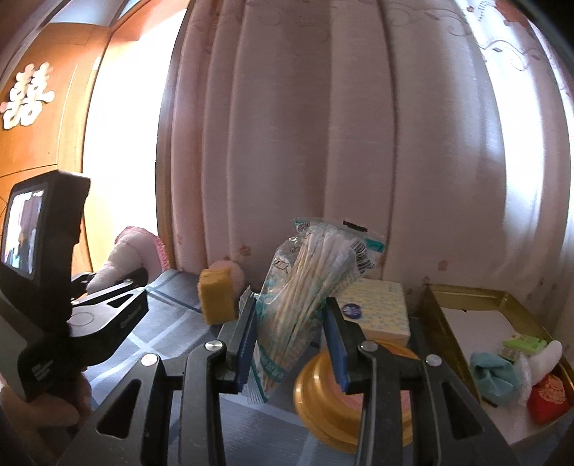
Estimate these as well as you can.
Point to the round gold tin, then give the depth in centimeters.
323,412, 11.3 centimetres
Is the point at 235,355 in front of the point at 395,297, as seen from the camera? (yes/no)
Yes.
